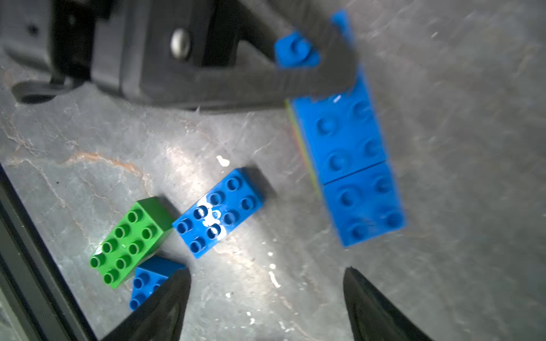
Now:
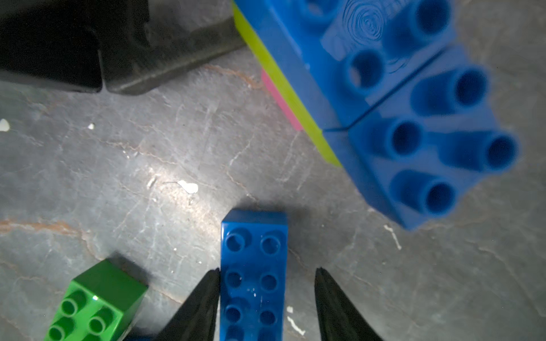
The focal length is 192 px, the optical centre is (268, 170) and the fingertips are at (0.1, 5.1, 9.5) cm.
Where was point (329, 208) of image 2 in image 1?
[316, 201]
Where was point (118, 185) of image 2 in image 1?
[176, 148]
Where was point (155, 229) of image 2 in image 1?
[193, 185]
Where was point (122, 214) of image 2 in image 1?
[173, 168]
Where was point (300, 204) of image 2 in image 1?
[296, 192]
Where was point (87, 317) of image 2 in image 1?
[141, 227]
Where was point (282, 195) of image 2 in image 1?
[285, 183]
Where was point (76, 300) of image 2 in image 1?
[137, 214]
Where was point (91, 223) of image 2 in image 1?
[151, 169]
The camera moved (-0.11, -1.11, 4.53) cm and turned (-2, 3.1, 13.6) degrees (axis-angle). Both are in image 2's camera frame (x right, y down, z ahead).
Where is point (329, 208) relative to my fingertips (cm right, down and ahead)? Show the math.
In image 1: (316, 201)
Lens distortion: small
Without the rotation = (316, 201) rotated by (2, -3.1, -13.6) degrees = (310, 183)
Shift in y = 183 − 208 = -25 px
Pixels from centre = 183 − 170 = 13 px
Depth = (focal length × move down − pixels from centre × move ahead) / shift = (192 × (-1.11) − 13 × 4.53) / (-25) = (-213.12 − 58.89) / (-25) = -272.01 / (-25) = 10.9 cm
Right of the camera ≈ 3.5 cm
Down from the camera ≈ 2.0 cm
From the fingertips = (right, down, depth) − fingertips = (3.5, 2.0, 10.9) − (0.1, 5.1, 9.5) = (3.4, -3.1, 1.4) cm
Between the fingers? no
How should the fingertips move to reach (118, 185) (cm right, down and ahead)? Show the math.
In image 1: (176, 148)
Lens distortion: small
Without the rotation = (176, 148) rotated by (2, -3.1, -13.6) degrees = (159, 165)
Shift in x = 159 − 118 = 41 px
Pixels from centre = 159 − 268 = -109 px
Depth = (focal length × move right − pixels from centre × move ahead) / shift = (192 × (-0.11) − (-109) × 4.53) / 41 = (-21.12 − (-493.77)) / 41 = 472.65 / 41 = 11.5 cm
Right of the camera = (x − centre x) × depth / focal length = (118 − 268) × 11.5 / 192 = -9.0 cm
Down from the camera = (y − centre y) × depth / focal length = (185 − 170) × 11.5 / 192 = 0.9 cm
From the fingertips = (right, down, depth) − fingertips = (-9.0, 0.9, 11.5) − (0.1, 5.1, 9.5) = (-9.1, -4.2, 2.0) cm
Between the fingers? no
